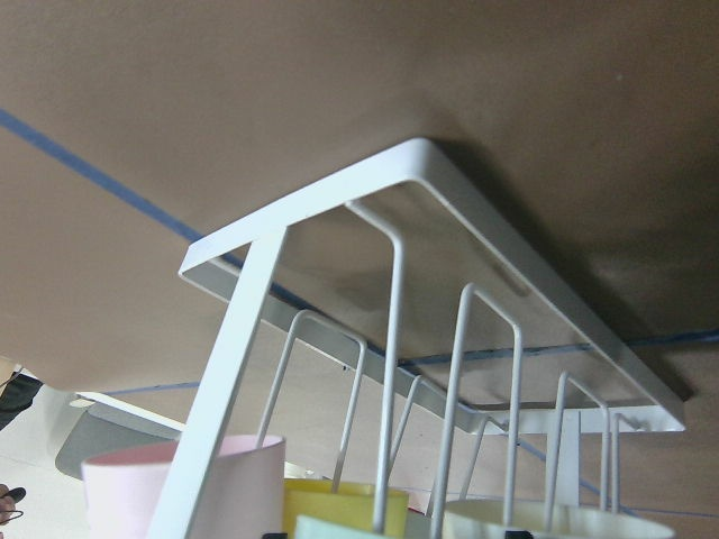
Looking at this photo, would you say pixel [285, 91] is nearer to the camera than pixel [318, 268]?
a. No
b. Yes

b

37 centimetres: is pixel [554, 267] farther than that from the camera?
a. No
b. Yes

a

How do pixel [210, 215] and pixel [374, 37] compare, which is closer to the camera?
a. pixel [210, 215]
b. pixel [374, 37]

b

